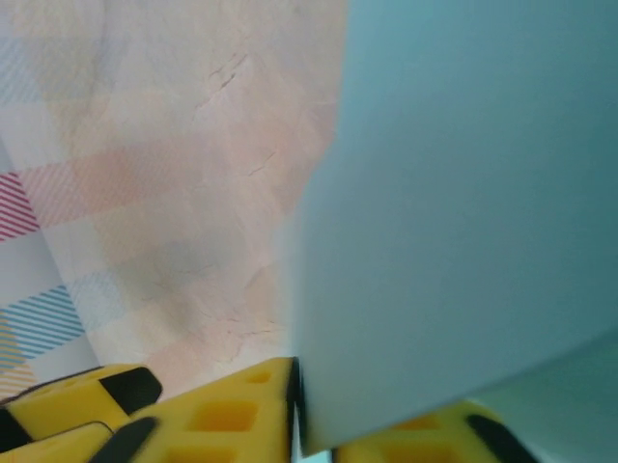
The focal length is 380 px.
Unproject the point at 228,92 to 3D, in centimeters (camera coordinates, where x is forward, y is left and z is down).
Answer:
(11.3, 2.3, -4.2)

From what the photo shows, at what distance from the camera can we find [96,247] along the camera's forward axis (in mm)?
307

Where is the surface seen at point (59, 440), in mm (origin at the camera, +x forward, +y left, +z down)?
(115, 75, 64)

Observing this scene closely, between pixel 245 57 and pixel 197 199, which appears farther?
pixel 197 199

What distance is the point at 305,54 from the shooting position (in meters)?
0.087

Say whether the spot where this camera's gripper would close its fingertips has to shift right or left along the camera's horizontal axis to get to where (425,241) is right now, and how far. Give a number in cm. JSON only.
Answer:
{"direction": "right", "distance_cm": 2.0}

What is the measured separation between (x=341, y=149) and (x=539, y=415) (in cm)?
6.9

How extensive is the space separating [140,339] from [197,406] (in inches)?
10.69

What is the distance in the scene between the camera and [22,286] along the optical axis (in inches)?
20.45

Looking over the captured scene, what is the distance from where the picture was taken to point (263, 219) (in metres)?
0.123

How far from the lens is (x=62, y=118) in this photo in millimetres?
248

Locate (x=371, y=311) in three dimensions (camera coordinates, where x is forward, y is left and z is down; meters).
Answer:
(0.075, -0.013, 0.016)

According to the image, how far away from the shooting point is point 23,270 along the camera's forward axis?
1.700ft

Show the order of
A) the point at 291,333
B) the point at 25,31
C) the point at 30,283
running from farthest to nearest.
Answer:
the point at 30,283 → the point at 25,31 → the point at 291,333

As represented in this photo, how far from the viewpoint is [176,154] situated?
0.150 metres

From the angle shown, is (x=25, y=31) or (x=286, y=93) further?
(x=25, y=31)

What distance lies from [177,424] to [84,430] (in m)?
0.081

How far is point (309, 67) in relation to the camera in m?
0.088

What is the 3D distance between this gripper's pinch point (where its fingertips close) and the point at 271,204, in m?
0.051

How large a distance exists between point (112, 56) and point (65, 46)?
6.3 centimetres

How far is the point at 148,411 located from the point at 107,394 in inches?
4.97

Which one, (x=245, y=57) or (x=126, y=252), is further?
(x=126, y=252)

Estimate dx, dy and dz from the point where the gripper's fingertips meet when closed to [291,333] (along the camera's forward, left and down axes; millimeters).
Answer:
(42, 6, 1)

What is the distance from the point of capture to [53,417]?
0.541ft

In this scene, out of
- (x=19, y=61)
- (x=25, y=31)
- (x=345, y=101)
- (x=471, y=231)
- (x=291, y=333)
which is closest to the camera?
(x=471, y=231)

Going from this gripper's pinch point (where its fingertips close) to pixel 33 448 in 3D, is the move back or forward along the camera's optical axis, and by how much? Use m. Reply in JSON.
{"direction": "forward", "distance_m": 0.021}
